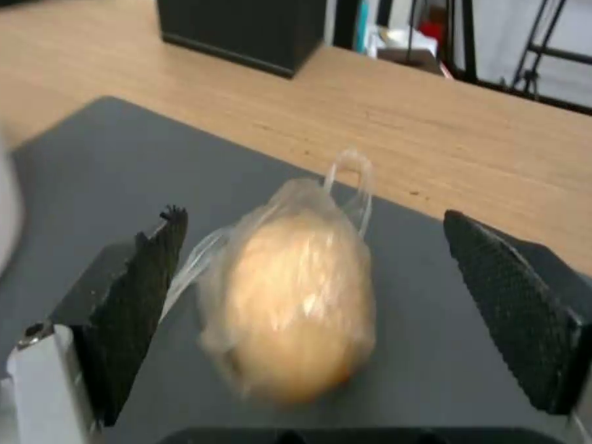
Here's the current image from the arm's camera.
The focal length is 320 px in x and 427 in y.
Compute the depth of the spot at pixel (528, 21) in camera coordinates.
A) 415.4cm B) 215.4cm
B)

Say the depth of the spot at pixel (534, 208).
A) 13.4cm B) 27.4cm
B)

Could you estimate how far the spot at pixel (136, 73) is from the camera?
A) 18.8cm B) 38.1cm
B)

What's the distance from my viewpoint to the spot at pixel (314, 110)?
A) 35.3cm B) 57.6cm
A)

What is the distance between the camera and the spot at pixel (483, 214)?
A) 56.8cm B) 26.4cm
B)

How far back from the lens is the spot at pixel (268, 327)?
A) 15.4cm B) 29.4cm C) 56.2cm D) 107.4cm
A)

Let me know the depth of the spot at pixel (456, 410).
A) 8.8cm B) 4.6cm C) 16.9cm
C)

